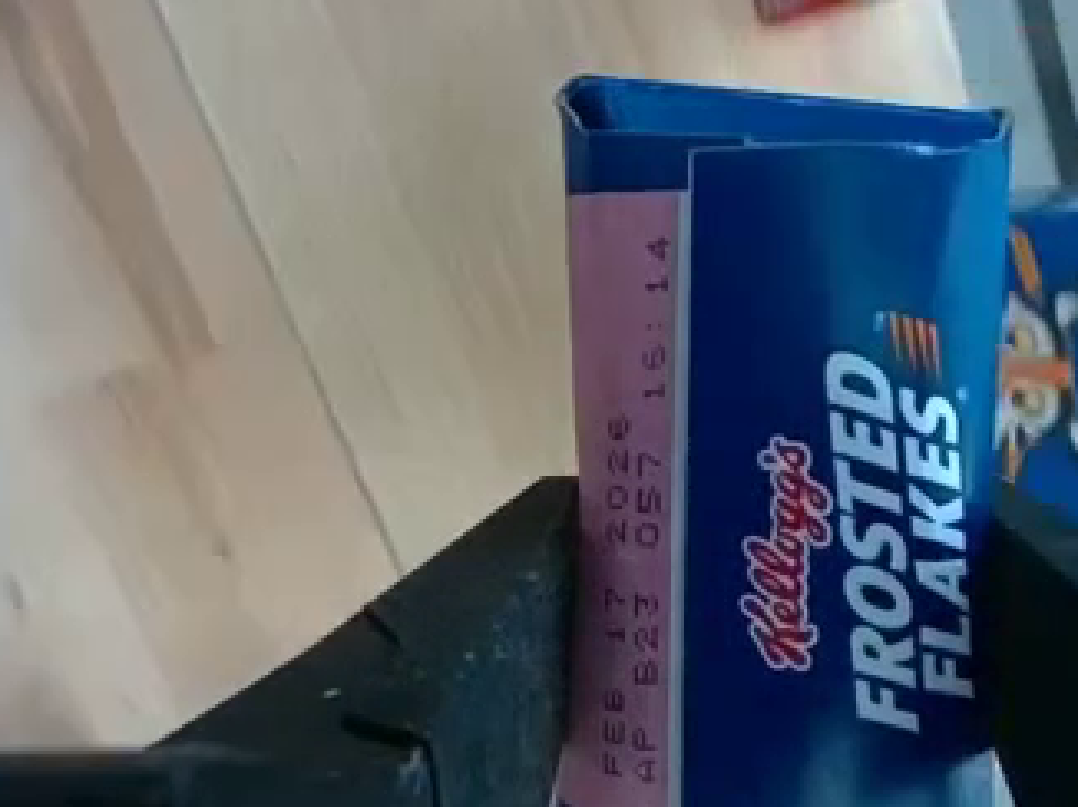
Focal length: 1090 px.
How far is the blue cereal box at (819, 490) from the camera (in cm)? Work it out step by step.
Actual span ≈ 3.4 cm
Edges: (582, 486), (989, 494)
Span in pixels = √((989 - 582)² + (494 - 486)²) = 407 px
Depth = focal length · actual span / span in pixels = 1090 · 3.4 / 407 = 9.1 cm
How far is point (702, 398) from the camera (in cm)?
8.8
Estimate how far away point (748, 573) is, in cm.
8.9
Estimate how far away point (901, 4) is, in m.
0.296
